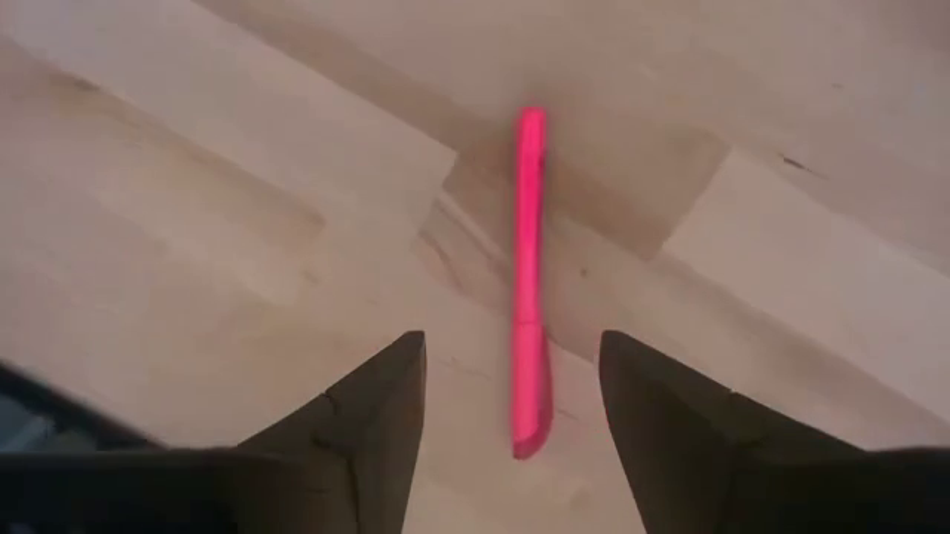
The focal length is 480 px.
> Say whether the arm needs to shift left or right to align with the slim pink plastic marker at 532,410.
Right.
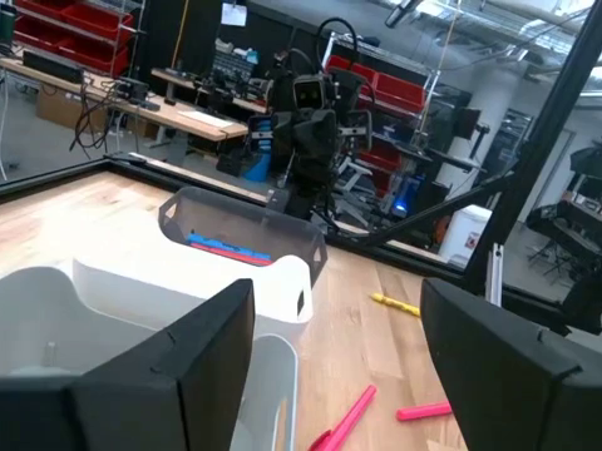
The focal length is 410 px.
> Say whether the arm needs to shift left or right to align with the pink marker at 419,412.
Right.
